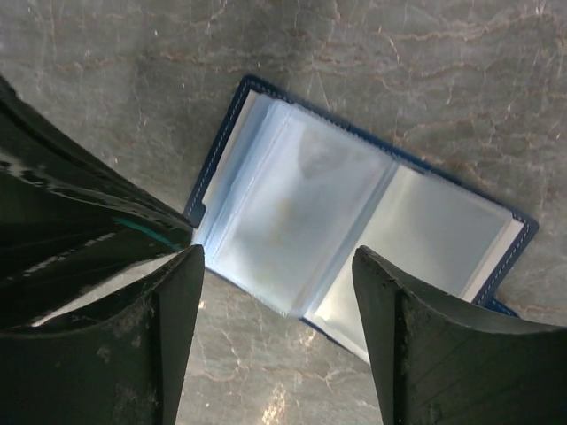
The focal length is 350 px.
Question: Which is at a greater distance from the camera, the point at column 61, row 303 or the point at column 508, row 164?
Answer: the point at column 508, row 164

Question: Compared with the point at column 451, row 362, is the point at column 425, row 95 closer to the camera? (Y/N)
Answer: N

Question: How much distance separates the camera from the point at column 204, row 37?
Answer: roughly 173 millimetres

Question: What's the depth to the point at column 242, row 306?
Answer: roughly 198 millimetres

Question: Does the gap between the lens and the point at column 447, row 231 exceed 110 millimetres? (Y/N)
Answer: Y

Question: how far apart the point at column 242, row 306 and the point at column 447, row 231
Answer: roughly 118 millimetres

